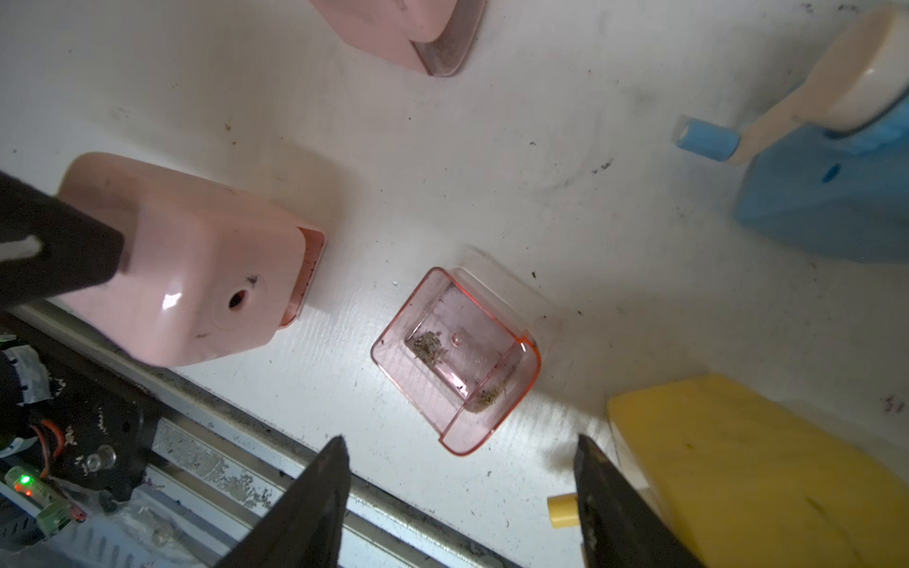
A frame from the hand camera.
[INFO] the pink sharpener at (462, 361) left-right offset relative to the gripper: Right: 0.1 cm
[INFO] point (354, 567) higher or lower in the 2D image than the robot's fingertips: Lower
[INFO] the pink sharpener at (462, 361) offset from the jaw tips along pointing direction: 6.5 cm
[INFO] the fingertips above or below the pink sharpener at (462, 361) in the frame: Below
